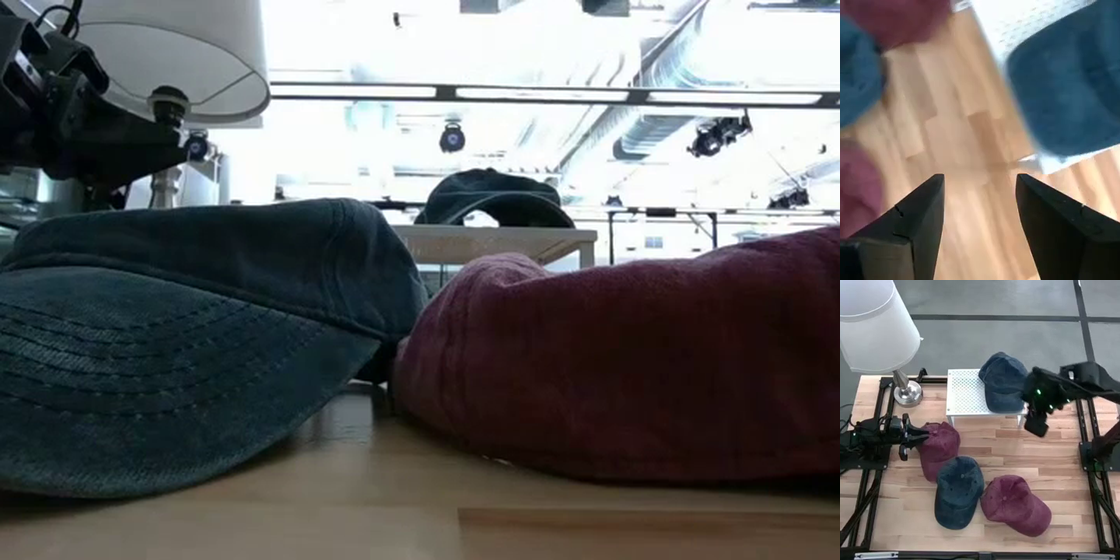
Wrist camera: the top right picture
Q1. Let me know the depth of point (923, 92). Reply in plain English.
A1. It's 43.3 centimetres away.

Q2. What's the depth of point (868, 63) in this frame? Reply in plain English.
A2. It's about 35.9 centimetres away.

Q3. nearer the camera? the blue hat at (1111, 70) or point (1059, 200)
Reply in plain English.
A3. Point (1059, 200), I think.

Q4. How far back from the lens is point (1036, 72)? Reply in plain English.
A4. 27.8 centimetres.

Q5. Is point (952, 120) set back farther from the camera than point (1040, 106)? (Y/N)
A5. Y.

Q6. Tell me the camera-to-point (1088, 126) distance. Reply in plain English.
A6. That's 27.5 centimetres.

